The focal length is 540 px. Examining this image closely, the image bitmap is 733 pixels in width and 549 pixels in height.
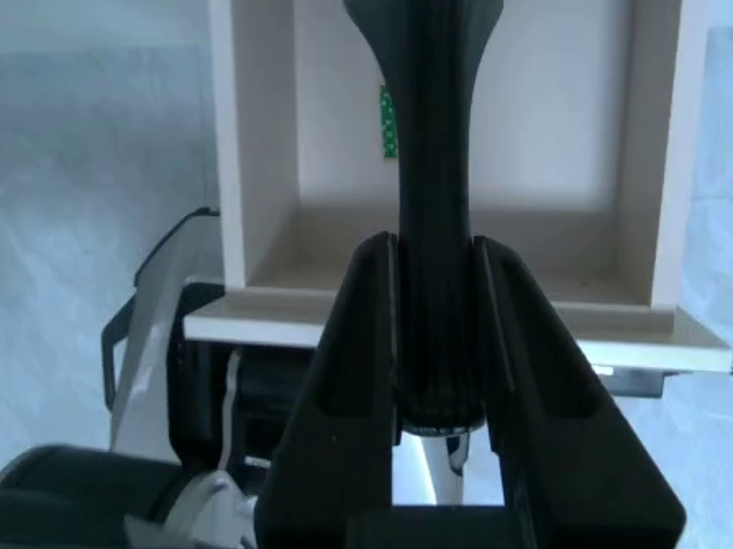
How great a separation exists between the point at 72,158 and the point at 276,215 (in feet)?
2.579

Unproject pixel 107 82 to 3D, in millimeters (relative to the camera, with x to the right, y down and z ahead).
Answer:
(-497, -370, 1043)

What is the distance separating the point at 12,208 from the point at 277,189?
3.026ft

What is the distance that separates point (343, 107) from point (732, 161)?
657mm

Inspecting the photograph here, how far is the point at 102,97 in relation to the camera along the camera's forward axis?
1053 millimetres

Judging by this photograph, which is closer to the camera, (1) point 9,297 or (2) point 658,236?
(2) point 658,236

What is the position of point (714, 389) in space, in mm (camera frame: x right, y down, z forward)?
(606, 201, 898)

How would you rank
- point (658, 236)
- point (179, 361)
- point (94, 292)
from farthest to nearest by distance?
point (94, 292)
point (179, 361)
point (658, 236)

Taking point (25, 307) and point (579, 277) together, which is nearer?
point (579, 277)

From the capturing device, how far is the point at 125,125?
105.6cm

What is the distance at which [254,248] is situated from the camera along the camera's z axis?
482 millimetres

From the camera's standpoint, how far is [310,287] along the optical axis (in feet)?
1.568

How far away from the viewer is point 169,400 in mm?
846

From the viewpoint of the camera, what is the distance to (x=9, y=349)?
4.256 ft

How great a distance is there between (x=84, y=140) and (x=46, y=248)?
0.262 metres

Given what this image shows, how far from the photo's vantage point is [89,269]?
3.832 feet

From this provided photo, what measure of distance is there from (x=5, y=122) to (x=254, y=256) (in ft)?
3.069

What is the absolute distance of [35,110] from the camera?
109.0cm

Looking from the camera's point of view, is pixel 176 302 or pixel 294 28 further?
pixel 176 302

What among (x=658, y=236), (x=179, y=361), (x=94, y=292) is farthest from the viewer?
(x=94, y=292)

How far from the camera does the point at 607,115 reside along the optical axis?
1.675 ft

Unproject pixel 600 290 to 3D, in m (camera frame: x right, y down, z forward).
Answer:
(0.210, 0.015, 0.469)

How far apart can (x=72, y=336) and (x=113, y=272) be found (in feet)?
0.697
